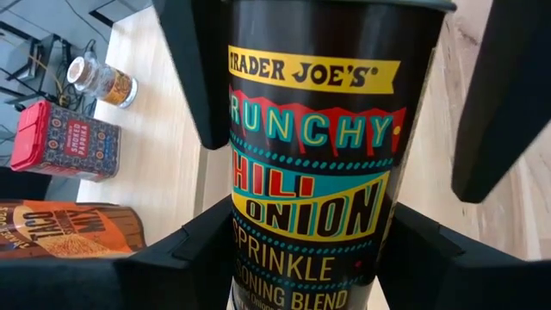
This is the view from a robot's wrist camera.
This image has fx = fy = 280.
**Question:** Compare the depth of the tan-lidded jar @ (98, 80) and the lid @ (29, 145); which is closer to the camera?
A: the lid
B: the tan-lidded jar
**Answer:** A

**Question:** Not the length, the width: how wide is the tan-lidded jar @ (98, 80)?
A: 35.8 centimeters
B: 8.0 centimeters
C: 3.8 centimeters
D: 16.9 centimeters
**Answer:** C

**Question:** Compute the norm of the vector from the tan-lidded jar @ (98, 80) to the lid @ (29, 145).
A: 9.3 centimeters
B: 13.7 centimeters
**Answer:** A

